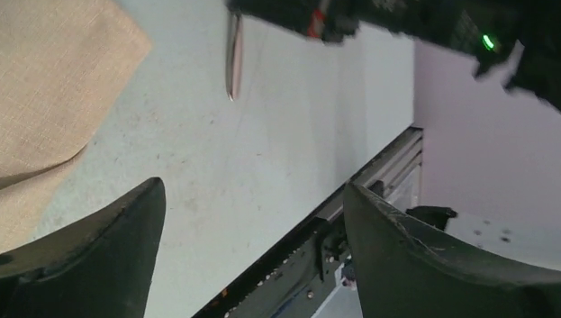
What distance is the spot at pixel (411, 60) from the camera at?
27.4 inches
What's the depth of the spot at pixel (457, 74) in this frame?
28.6 inches
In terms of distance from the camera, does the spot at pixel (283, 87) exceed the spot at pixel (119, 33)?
yes
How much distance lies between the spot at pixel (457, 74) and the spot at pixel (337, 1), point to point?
21.3 inches
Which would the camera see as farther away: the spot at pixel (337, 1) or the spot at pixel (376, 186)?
the spot at pixel (376, 186)
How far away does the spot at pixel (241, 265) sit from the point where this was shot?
15.9 inches
